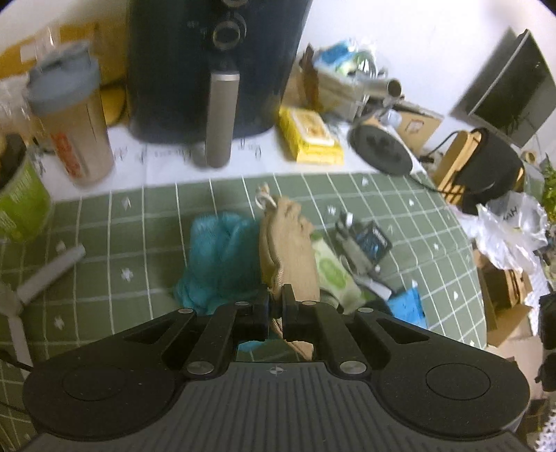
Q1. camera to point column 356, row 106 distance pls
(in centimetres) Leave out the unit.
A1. 42.2

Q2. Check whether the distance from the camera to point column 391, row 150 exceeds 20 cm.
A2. Yes

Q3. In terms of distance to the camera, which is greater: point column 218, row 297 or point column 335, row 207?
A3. point column 335, row 207

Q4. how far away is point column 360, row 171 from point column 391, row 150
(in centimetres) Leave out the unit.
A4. 11.5

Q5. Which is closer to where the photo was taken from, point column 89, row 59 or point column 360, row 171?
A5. point column 89, row 59

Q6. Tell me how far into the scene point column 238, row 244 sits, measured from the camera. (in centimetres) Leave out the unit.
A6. 20.6

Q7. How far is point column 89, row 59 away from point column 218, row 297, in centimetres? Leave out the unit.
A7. 27.1

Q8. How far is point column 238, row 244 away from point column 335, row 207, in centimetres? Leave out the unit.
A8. 22.0

